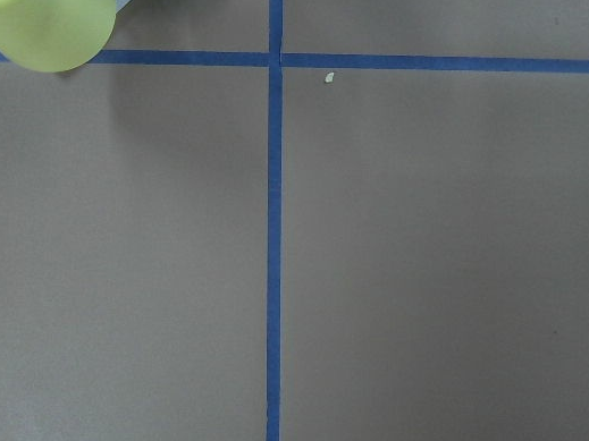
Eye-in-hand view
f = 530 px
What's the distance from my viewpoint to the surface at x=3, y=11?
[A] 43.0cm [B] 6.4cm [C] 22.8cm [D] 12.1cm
C
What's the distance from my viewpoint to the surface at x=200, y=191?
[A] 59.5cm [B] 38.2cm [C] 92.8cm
B
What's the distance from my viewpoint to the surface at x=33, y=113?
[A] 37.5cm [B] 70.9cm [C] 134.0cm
A
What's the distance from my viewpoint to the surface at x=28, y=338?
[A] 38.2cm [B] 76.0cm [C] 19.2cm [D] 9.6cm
A
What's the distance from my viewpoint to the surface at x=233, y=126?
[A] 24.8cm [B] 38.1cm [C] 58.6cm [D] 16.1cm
B
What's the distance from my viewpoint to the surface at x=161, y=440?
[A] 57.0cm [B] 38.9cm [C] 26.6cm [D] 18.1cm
B
